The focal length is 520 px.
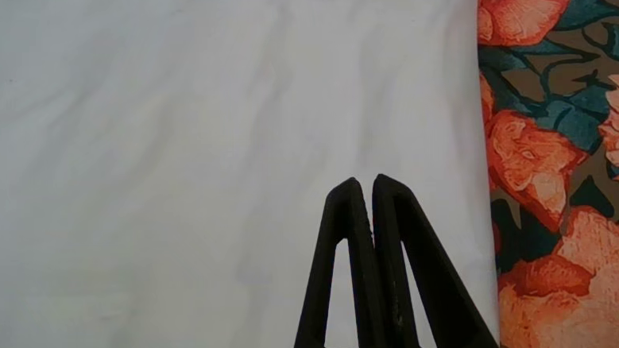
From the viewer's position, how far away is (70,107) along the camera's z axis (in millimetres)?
348

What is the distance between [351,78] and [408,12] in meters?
0.072

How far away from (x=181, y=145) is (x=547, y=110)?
0.223 m

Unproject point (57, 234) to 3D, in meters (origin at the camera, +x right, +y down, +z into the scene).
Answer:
(-0.147, 0.036, 0.304)

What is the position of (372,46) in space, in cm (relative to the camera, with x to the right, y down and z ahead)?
(4.3, -8.5, 35.2)

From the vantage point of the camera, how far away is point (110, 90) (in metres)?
0.351

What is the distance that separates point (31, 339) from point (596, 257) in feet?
0.995

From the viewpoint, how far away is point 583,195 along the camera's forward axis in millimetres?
279

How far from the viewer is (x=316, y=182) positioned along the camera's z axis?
0.987 feet

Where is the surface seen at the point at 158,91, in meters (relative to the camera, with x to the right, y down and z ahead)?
(-0.098, -0.054, 0.348)

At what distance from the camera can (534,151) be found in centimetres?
29.3

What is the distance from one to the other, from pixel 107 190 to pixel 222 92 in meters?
0.094

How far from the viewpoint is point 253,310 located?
27.0 centimetres

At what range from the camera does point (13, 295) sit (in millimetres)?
289

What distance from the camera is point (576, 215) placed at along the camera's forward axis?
27.2cm

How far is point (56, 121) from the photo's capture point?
34.3 centimetres

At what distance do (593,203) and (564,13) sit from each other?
15.2cm

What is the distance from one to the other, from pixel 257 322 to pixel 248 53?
183 mm
